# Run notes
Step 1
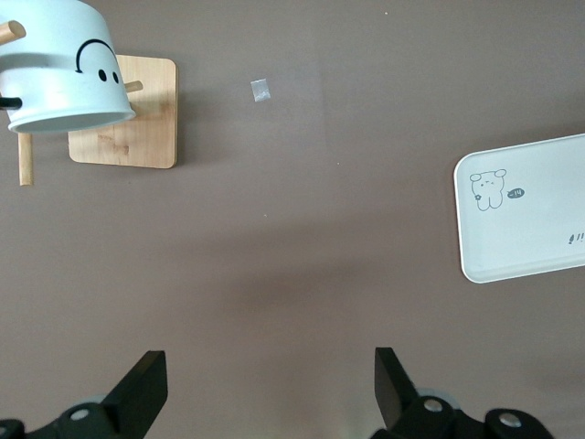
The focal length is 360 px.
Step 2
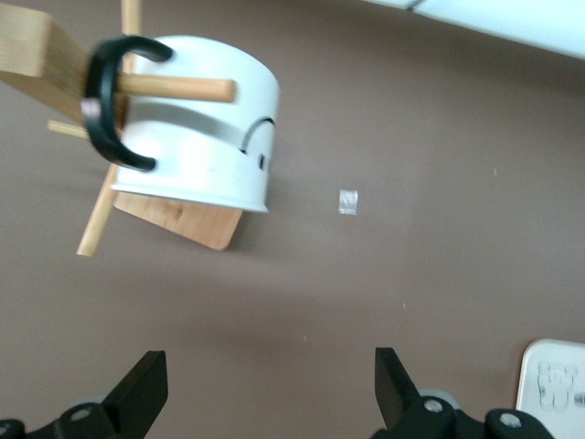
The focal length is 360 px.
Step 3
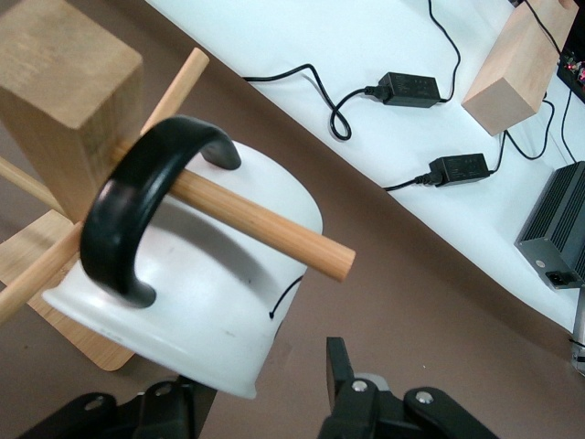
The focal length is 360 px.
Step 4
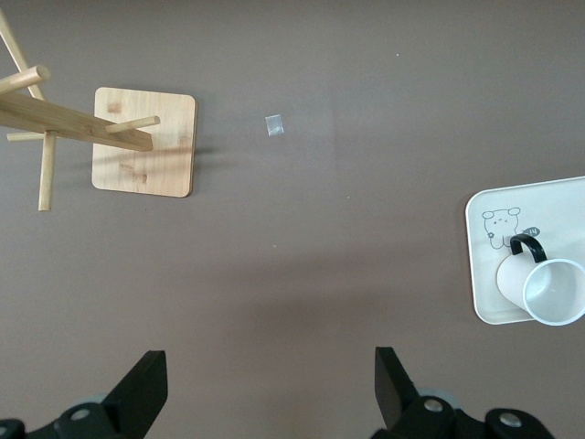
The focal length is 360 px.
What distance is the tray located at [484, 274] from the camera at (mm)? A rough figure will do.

565 millimetres

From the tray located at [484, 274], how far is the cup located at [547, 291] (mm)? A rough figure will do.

103 millimetres

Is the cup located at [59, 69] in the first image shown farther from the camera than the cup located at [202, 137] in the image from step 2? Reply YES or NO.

YES

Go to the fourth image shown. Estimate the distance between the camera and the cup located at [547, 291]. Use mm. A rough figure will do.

561 millimetres

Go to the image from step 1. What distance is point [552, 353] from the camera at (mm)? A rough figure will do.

626 millimetres

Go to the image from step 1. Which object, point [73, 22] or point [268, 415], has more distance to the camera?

point [268, 415]

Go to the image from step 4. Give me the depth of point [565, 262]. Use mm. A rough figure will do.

490 millimetres

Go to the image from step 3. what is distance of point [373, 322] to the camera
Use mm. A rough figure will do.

479 millimetres

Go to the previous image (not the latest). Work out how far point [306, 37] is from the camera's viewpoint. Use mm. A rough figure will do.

538 millimetres

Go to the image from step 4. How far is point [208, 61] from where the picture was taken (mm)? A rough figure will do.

551 millimetres

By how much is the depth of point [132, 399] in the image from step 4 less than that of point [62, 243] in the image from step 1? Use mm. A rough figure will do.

455 millimetres

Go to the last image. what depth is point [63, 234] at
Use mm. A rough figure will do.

591 millimetres

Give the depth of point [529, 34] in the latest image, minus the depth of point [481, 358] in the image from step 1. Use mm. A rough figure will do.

-98 millimetres

